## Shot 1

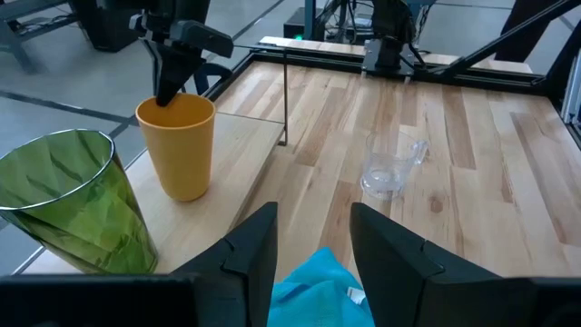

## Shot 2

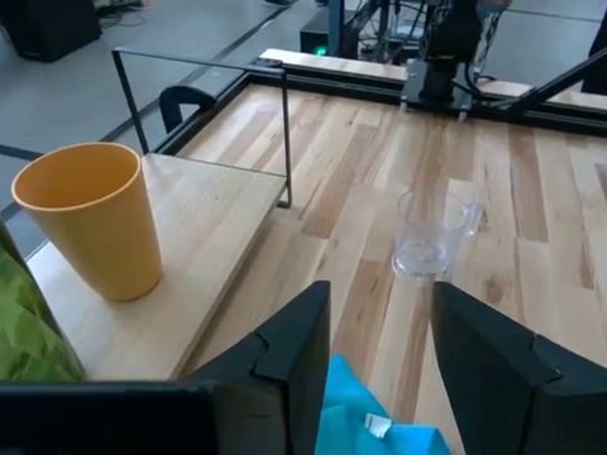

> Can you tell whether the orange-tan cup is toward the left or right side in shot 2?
Left.
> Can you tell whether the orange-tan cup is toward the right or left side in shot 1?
Left.
